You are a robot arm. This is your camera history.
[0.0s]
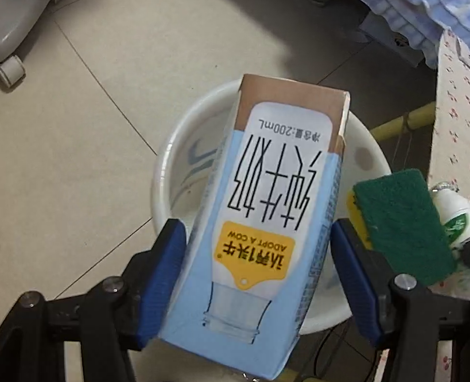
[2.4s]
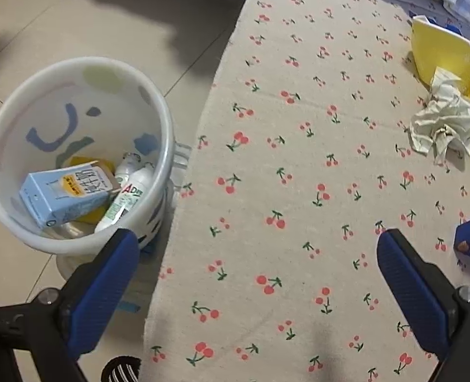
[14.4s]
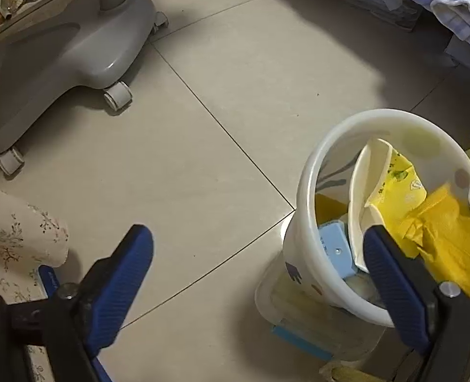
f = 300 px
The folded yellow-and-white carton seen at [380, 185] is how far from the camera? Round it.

around 25 centimeters

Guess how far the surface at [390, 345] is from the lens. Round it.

around 42 centimeters

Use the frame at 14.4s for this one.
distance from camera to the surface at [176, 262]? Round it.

around 50 centimeters

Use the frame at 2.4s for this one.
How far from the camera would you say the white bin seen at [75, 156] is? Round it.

around 36 centimeters

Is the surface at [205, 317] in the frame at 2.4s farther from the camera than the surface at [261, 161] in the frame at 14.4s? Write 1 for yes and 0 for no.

0

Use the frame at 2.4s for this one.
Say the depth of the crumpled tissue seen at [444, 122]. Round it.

around 23 centimeters

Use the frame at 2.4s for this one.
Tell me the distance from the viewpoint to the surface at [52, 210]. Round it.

around 24 centimeters

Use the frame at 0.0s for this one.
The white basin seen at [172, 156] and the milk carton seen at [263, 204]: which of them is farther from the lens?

the white basin

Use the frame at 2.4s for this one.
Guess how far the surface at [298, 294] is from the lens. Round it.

around 19 centimeters

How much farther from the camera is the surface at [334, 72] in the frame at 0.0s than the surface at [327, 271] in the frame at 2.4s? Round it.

48 centimeters

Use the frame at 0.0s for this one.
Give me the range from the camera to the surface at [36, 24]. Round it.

around 53 centimeters

